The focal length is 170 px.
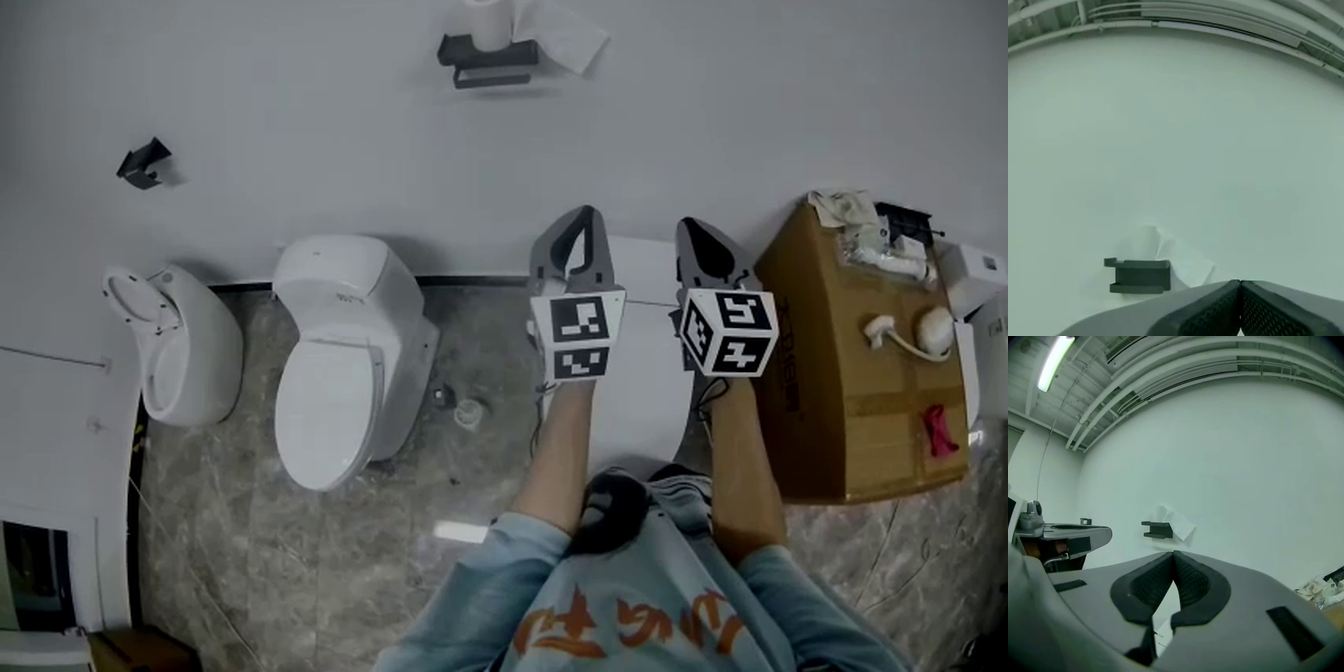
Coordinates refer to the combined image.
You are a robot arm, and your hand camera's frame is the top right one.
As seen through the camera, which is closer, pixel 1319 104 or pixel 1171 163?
pixel 1171 163

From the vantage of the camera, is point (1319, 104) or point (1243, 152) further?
point (1319, 104)

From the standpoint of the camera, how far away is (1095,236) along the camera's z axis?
53.5cm

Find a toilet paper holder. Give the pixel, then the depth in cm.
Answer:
(1140, 274), 46.0 cm

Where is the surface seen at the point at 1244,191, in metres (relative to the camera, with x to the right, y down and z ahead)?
(0.249, 0.082, 0.578)

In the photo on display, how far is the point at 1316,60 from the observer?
0.931 meters

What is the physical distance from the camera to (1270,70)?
0.946 metres

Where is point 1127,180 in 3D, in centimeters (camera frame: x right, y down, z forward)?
(-17.1, 4.0, 61.6)

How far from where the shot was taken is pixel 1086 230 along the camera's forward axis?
54.6 cm

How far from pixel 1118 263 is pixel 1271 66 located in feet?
4.464

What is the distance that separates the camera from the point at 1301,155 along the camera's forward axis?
64.5 cm

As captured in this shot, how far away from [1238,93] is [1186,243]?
755 mm

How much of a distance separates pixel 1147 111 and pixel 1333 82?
1.539 metres

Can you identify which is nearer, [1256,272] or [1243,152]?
[1256,272]

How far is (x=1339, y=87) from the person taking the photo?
3.174ft

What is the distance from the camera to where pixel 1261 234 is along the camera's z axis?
1.645 ft

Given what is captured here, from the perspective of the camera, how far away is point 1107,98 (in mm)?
802

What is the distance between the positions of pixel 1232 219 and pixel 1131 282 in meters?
0.382
